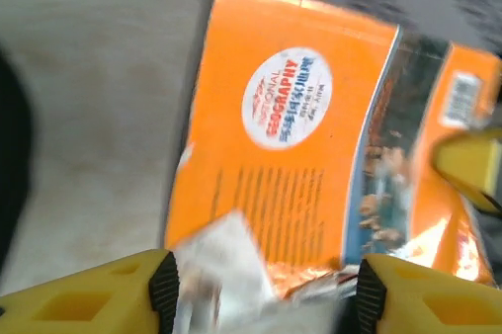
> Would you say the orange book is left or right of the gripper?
Right
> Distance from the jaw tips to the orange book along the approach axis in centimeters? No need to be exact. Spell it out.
Eleven centimetres
